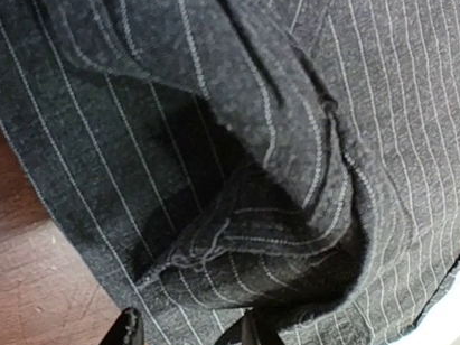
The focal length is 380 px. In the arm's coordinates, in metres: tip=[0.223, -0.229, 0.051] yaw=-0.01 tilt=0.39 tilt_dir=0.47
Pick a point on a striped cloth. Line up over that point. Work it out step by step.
Striped cloth: at (252, 63)
Going straight down, the gripper lands at: (161, 267)
Gap right in the picture ≈ 0.008 m
Gap up in the picture ≈ 0.069 m
Picture right, in the arm's axes = (cos(yaw), sin(yaw)) = (cos(-0.01), sin(-0.01)) = (1.000, -0.010)
Picture up, in the arm's axes = (-sin(yaw), cos(yaw)) = (0.010, 1.000)
Move = gap right * picture right + gap up * picture up = 0.008 * (1.000, -0.010) + 0.069 * (0.010, 1.000) = (0.009, 0.069) m
Goal = tip + move = (0.223, -0.229) + (0.009, 0.069) = (0.232, -0.160) m
Length of the move = sqrt(0.009^2 + 0.069^2) = 0.070 m
Already lined up (within 0.02 m)? 0.070 >= 0.02, so no
